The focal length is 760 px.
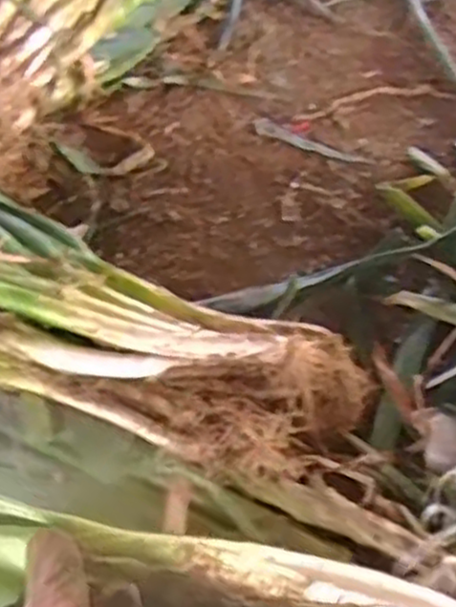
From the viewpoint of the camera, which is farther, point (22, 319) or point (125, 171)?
point (125, 171)

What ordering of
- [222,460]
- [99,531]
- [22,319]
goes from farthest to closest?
[22,319], [222,460], [99,531]

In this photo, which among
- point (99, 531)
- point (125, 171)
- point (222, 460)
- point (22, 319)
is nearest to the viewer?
point (99, 531)

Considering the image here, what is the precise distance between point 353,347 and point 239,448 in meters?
0.185

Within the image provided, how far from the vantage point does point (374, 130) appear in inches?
43.38

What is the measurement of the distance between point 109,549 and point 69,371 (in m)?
0.402

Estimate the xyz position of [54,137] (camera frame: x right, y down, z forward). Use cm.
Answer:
(-24.0, -23.0, 106.3)

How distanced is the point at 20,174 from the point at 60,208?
9.6 cm

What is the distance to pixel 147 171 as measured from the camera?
41.04 inches

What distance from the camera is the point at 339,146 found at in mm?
1078

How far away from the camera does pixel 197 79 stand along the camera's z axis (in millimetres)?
1165

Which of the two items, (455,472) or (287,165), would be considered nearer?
(455,472)

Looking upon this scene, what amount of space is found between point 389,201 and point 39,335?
495mm

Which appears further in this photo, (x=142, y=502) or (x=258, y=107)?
(x=258, y=107)

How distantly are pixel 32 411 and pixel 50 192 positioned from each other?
1.233ft

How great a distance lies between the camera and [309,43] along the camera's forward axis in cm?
123.1

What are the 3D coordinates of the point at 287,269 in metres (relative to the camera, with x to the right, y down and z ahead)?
(0.073, -0.042, 0.944)

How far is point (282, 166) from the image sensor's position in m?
1.049

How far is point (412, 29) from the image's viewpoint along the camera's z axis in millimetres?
1230

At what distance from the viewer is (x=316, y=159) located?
3.463 feet

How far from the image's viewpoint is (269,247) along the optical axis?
37.60 inches

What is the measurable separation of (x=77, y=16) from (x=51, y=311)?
50.8 cm

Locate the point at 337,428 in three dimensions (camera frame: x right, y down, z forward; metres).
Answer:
(0.113, 0.128, 0.786)
